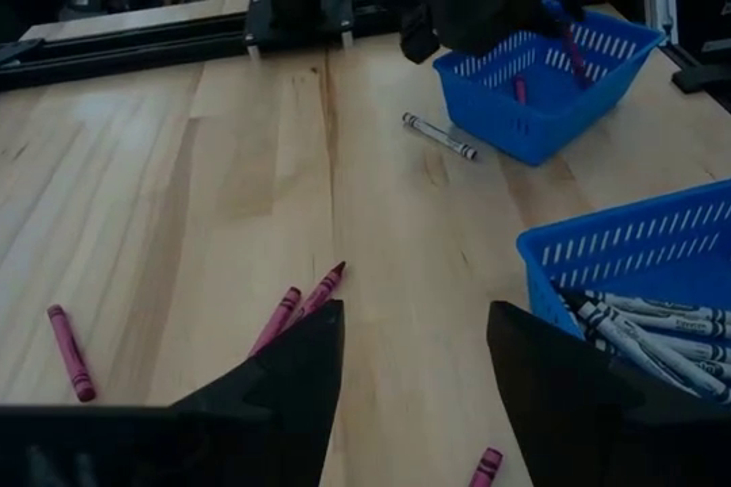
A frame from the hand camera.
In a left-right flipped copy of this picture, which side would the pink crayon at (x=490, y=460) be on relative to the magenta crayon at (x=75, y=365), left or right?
left

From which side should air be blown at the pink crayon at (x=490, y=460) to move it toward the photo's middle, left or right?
right

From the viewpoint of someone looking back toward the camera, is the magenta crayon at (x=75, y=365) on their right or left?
right

